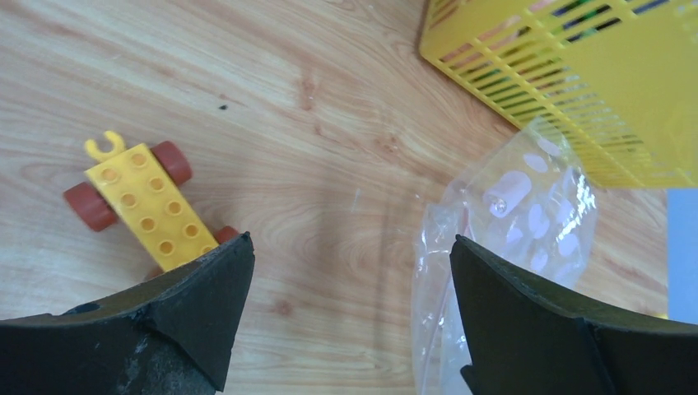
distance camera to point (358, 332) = 29.4 cm
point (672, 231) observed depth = 70.6 cm
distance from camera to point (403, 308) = 32.1 cm
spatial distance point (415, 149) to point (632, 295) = 50.8 cm
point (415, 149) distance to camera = 34.6 cm
